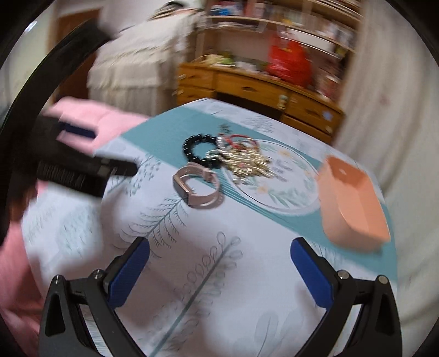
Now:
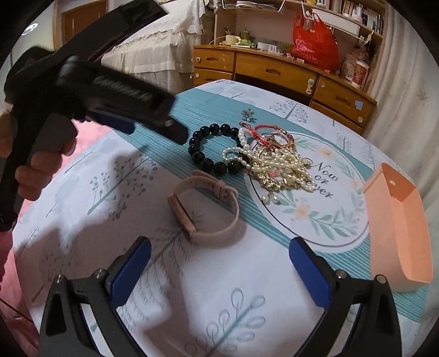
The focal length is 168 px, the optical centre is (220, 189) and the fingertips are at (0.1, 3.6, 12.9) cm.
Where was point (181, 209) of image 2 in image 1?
[182, 183]
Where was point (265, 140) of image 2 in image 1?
[237, 145]
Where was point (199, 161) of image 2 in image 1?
[191, 157]
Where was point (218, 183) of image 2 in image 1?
[205, 170]
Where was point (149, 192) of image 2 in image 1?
[156, 177]
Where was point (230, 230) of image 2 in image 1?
[214, 198]
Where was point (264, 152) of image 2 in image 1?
[236, 152]
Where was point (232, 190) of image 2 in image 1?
[215, 174]
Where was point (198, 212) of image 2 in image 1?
[192, 187]
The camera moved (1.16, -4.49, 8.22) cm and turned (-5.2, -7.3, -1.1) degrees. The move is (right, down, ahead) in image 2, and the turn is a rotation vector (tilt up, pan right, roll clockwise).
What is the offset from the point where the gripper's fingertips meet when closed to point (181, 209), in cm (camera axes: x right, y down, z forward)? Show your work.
In image 1: (182, 183)
Lens distortion: small
Without the rotation = (182, 183) rotated by (5.2, 7.3, 1.1) degrees = (204, 167)
Shift in y = 167 - 209 = -42 px
Pixels from centre = 167 - 189 = -22 px
Depth = (focal length * move down - pixels from centre * move ahead) / shift = (168 * (-4.49) - (-22) * 8.22) / (-42) = (-754.32 - (-180.84)) / (-42) = -573.48 / (-42) = 13.7 cm
Right of the camera = (x - centre x) * depth / focal length = (181 - 220) * 13.7 / 168 = -3.2 cm
Down from the camera = (y - centre y) * depth / focal length = (209 - 189) * 13.7 / 168 = 1.6 cm
Offset = (right, down, depth) - fingertips = (-3.2, 1.6, 13.7) - (0.1, 3.6, 12.9) = (-3.3, -2.0, 0.8) cm
Between the fingers? maybe
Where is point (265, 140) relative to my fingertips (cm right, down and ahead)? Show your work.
In image 1: (237, 145)
Lens distortion: small
Without the rotation = (237, 145) rotated by (5.2, 7.3, 1.1) degrees = (261, 128)
Shift in y = 128 - 140 = -12 px
Pixels from centre = 128 - 189 = -61 px
Depth = (focal length * move down - pixels from centre * move ahead) / shift = (168 * (-4.49) - (-61) * 8.22) / (-12) = (-754.32 - (-501.42)) / (-12) = -252.9 / (-12) = 21.1 cm
Right of the camera ~ 6.0 cm
Down from the camera ~ -6.4 cm
Offset = (right, down, depth) - fingertips = (6.0, -6.4, 21.1) - (0.1, 3.6, 12.9) = (5.9, -10.0, 8.2) cm
Between the fingers? no
